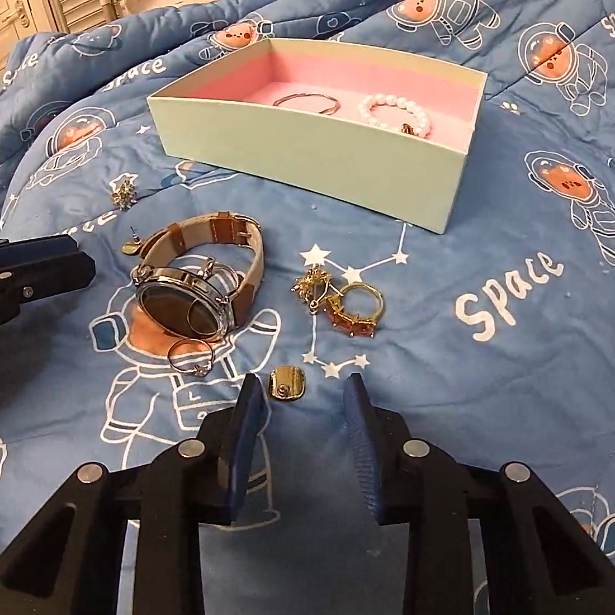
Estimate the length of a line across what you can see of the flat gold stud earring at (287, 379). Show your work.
Actual size: about 1.4 cm
Edges: (287, 365), (287, 401)
Size in the image = 401 - 365 = 36 px
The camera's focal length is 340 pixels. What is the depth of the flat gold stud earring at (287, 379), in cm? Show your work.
Distance = focal length * actual size / size in the image = 340 * 1.4 / 36 = 13.2 cm
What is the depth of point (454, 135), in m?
0.22
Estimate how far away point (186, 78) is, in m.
0.20
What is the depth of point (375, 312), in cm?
14.0
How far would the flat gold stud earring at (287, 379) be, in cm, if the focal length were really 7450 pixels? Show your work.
Distance = focal length * actual size / size in the image = 7450 * 1.4 / 36 = 289.7 cm
